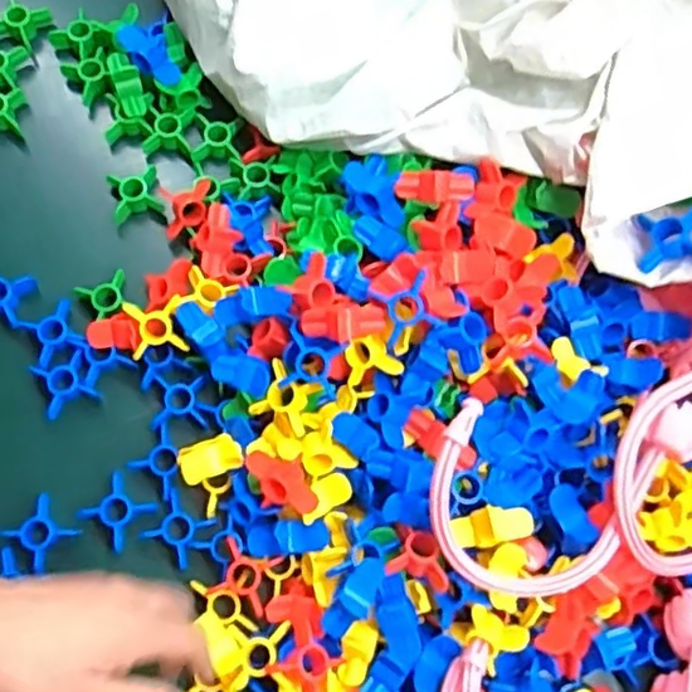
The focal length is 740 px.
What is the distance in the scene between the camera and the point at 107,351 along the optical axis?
21.63 inches

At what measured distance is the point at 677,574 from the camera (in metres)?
0.518

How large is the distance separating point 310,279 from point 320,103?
15.3 centimetres

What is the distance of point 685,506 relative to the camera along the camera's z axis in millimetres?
533

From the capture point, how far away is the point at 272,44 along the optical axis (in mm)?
564

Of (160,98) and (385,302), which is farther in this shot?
(160,98)

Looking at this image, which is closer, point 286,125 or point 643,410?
point 643,410

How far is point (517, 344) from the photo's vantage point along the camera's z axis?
50.4 cm

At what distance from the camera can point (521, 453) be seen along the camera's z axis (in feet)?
1.685

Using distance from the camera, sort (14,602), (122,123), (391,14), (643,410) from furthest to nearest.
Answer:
(122,123) > (391,14) > (643,410) > (14,602)

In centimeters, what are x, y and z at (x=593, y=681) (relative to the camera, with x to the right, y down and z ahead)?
(17.4, 23.7, 53.6)

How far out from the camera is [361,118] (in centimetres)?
54.9

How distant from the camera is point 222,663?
0.474m

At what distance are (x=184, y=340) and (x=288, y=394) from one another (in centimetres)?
9.4

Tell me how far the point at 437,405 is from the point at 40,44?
468 millimetres

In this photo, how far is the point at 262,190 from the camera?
0.606 meters

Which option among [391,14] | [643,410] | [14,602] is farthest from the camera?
[391,14]

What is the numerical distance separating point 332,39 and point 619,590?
0.444 meters

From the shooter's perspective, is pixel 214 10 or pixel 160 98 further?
pixel 160 98

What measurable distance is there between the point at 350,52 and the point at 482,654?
1.426 ft

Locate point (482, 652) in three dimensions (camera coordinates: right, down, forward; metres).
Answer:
(0.088, 0.199, 0.489)

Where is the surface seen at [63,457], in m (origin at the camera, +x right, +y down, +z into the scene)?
(-0.208, 0.082, 0.539)

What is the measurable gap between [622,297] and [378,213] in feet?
0.650
